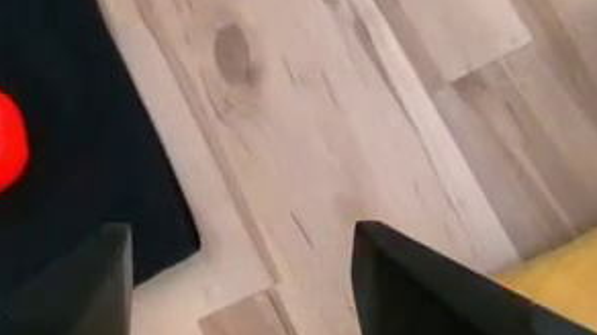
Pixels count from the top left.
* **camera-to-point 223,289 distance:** 29.4cm.
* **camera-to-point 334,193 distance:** 28.6cm.
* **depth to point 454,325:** 7.8cm.
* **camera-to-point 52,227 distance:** 30.4cm.
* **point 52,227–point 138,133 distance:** 6.1cm.
